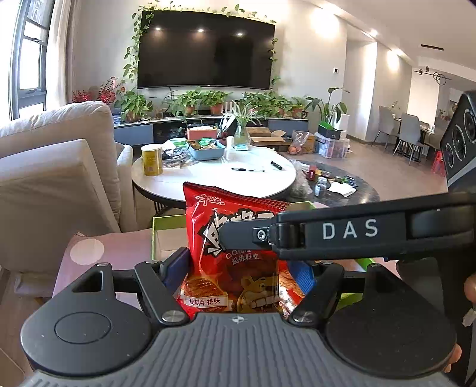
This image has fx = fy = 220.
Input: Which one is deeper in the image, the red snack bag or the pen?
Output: pen
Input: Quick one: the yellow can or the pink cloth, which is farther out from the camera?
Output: yellow can
